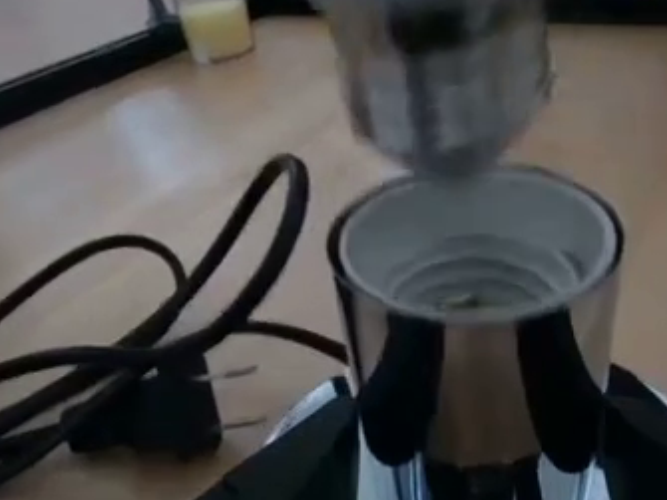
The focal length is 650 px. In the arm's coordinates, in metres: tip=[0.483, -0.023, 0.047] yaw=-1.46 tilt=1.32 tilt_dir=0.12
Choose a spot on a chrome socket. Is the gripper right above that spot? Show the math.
Chrome socket: pixel (472, 375)
Spot straight below the gripper: (478, 423)
Gap right in the picture: about -0.002 m
Gap up in the picture: about -0.019 m (as if seen from straight overhead; perspective puts the point's pixel above the landing spot)
Picture right, in the arm's axes = (cos(yaw), sin(yaw)) = (cos(-1.46), sin(-1.46)) = (0.111, -0.994)
Picture up, in the arm's axes = (-sin(yaw), cos(yaw)) = (0.994, 0.111)
Move = gap right * picture right + gap up * picture up = -0.002 * (0.111, -0.994) + (-0.019) * (0.994, 0.111) = (-0.019, 0.000) m
Target = tip + move = (0.483, -0.023) + (-0.019, 0.000) = (0.464, -0.023) m
Distance to move = sqrt((-0.019)^2 + 0.000^2) = 0.019 m
Lined up (within 0.02 m)? 0.019 < 0.02, so yes
